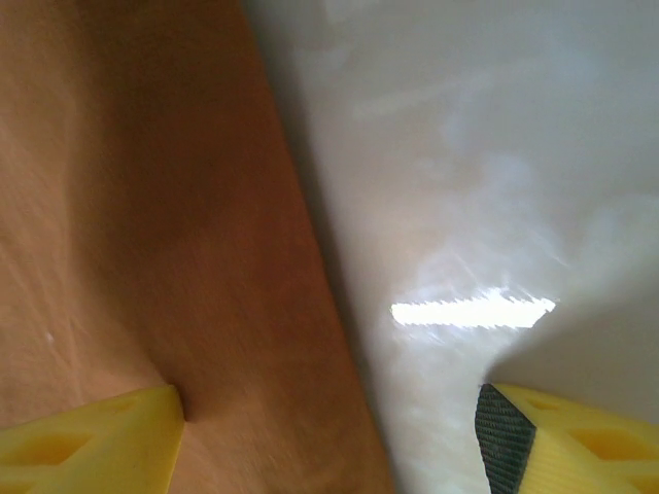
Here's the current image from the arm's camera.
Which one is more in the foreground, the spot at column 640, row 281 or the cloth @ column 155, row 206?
The spot at column 640, row 281.
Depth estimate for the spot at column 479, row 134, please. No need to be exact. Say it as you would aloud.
Sixty-seven millimetres.
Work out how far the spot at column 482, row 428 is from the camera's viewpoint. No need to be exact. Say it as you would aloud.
Ninety-two millimetres.
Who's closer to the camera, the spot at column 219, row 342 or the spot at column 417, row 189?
The spot at column 417, row 189.
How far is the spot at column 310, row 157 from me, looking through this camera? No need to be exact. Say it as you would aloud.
Eighty-five millimetres.
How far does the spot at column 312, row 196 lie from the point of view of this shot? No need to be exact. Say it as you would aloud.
Ninety millimetres.
